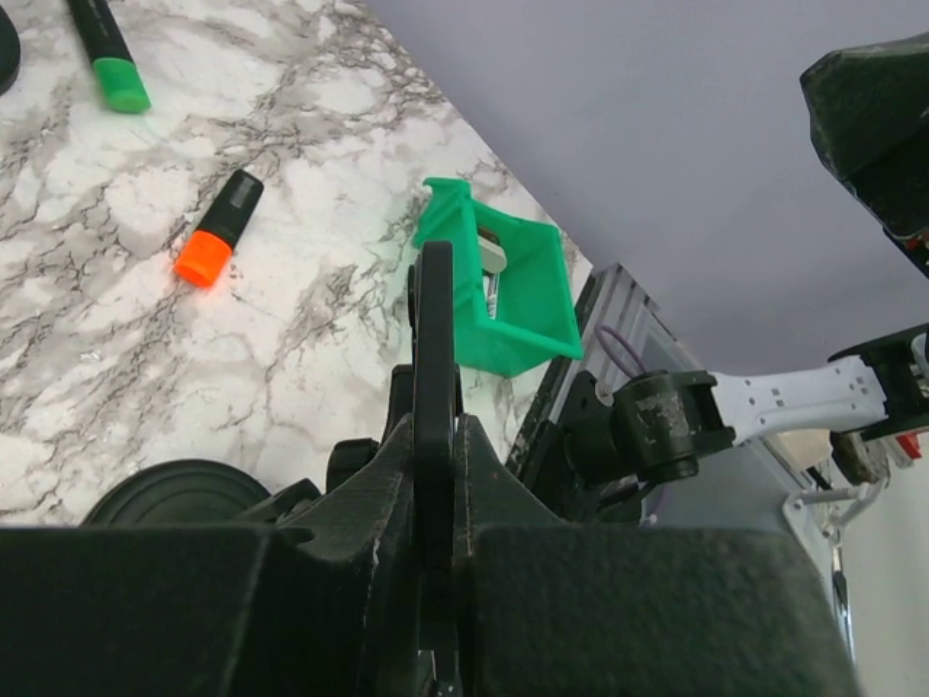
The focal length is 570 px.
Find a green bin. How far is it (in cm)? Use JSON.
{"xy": [491, 347], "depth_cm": 47.4}
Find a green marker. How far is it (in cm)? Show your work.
Location: (108, 51)
Edges: (90, 62), (126, 47)
Span in the image = sqrt((126 - 90)^2 + (62 - 47)^2) = 39 px
Actual span ≈ 2.6 cm
Distance = focal length * actual span / span in the image = 570 * 2.6 / 39 = 38.0 cm
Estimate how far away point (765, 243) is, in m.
0.665
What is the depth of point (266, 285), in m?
0.412
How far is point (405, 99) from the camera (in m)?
0.611
